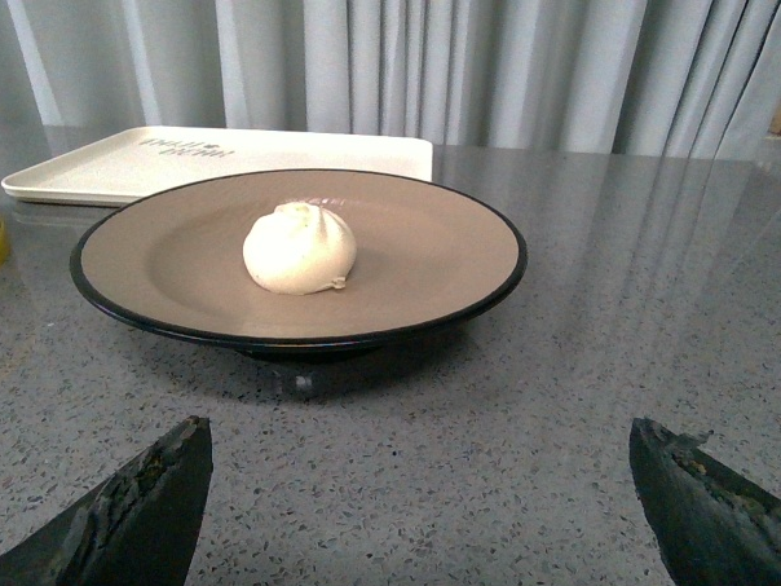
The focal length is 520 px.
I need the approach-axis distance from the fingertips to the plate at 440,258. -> Approx. 18.9 cm.
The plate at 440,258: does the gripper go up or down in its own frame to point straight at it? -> Down.
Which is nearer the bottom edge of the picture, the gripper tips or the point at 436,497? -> The point at 436,497.
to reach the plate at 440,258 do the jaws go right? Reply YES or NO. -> YES
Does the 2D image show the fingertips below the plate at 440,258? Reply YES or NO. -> YES.
